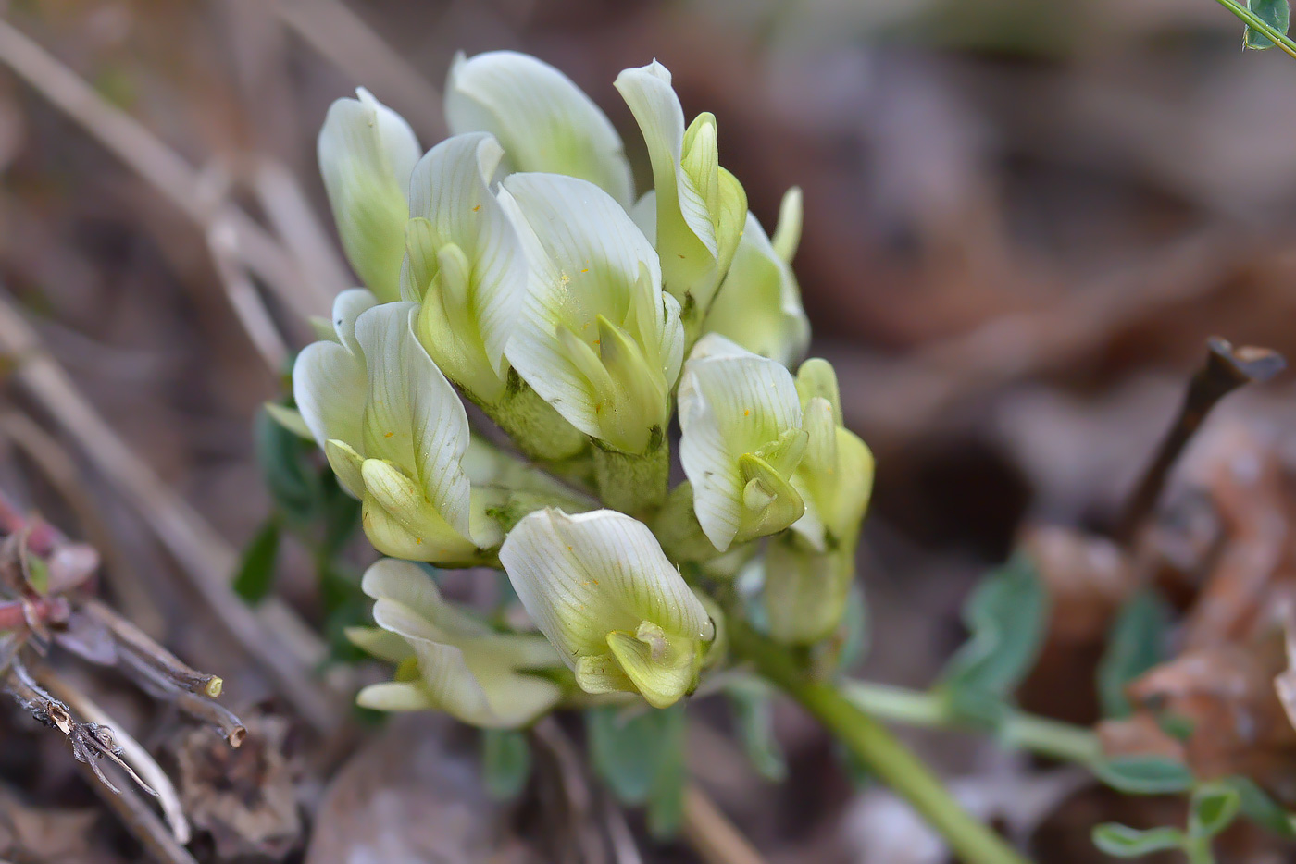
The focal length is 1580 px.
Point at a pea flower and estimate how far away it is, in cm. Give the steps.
Location: (473, 288)
Edge pixels: (434, 148), (525, 451)
Apparent size = √((525 − 434)² + (451 − 148)²) = 316 px
Real size ≈ 1.6 cm
Distance from the camera = focal length × real size / apparent size = 1580 × 1.6 / 316 = 8.0 cm
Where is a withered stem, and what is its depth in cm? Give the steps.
Location: (1192, 414)
Edge pixels: (1115, 531), (1247, 347)
Apparent size = √((1247 − 1115)² + (531 − 347)²) = 226 px
Real size ≈ 1.3 cm
Distance from the camera = focal length × real size / apparent size = 1580 × 1.3 / 226 = 9.1 cm
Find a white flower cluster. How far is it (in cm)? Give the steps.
Location: (573, 394)
Edge pixels: (475, 57), (661, 705)
Apparent size = √((661 − 475)² + (705 − 57)²) = 674 px
Real size ≈ 3.4 cm
Distance from the camera = focal length × real size / apparent size = 1580 × 3.4 / 674 = 8.0 cm
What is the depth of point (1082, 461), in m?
0.132
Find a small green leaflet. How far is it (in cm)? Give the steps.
Location: (997, 641)
Edge pixels: (968, 719), (1028, 559)
Apparent size = √((1028 − 968)² + (719 − 559)²) = 171 px
Real size ≈ 1.1 cm
Distance from the camera = focal length × real size / apparent size = 1580 × 1.1 / 171 = 10.2 cm
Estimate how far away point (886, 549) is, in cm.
13.6
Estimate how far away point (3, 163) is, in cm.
13.4
